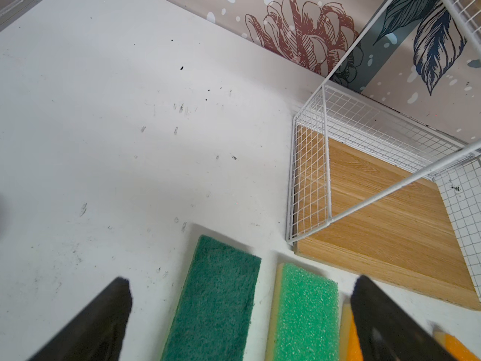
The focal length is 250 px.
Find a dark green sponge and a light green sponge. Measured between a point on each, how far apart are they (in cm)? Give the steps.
Dark green sponge: at (205, 345), depth: about 20.9 cm
Light green sponge: at (304, 336), depth: about 24.1 cm
Difference across the image: about 9.2 cm
Depth difference = 24.1 - 20.9 = 3.2 cm
Distance = sqrt(difference across the image^2 + depth difference^2) = sqrt(9.2^2 + 3.2^2) = 9.7 cm
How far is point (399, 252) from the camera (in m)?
0.342
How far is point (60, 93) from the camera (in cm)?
29.9
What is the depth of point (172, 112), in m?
0.343
